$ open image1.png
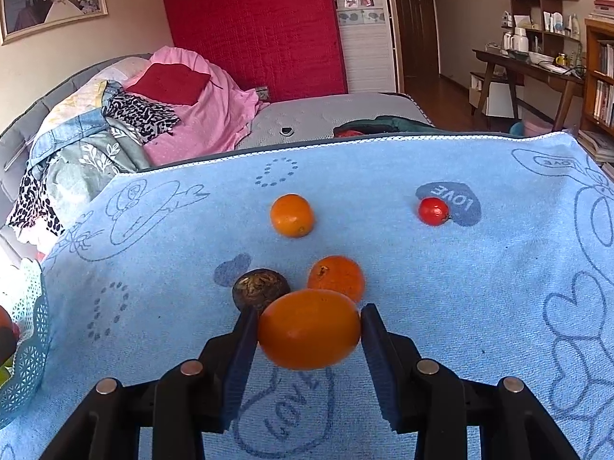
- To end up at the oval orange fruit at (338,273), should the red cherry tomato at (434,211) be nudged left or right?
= left
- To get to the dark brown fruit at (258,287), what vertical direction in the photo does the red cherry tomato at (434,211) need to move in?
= down
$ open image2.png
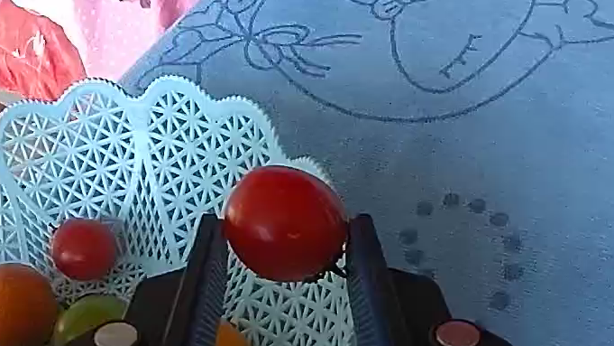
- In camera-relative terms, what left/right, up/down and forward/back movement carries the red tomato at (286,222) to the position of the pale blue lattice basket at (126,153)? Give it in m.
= left: 0.069; up: 0.001; forward: 0.124
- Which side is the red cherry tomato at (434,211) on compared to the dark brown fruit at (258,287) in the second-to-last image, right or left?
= right
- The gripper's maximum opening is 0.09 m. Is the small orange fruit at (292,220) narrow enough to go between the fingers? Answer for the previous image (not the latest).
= yep
